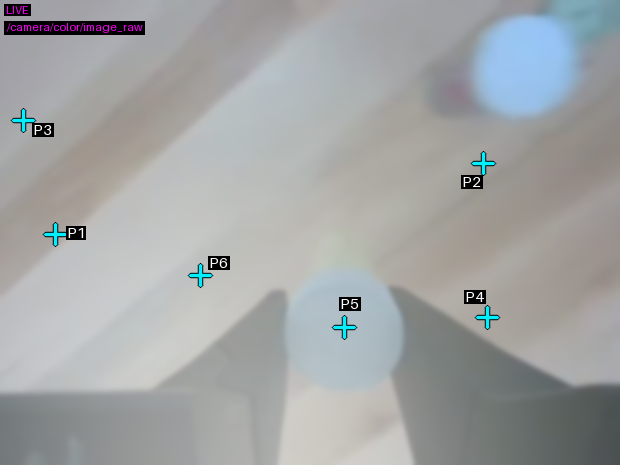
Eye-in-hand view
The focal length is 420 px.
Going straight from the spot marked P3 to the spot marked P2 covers 0.20 metres.
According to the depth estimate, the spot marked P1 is 0.19 metres from the camera.
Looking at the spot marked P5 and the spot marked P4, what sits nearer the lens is the spot marked P5.
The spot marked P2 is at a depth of 0.18 metres.
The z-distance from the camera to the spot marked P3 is 0.18 metres.
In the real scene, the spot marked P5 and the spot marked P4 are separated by 0.13 metres, point to point.
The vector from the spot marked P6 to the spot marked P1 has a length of 0.07 metres.
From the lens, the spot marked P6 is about 0.20 metres away.
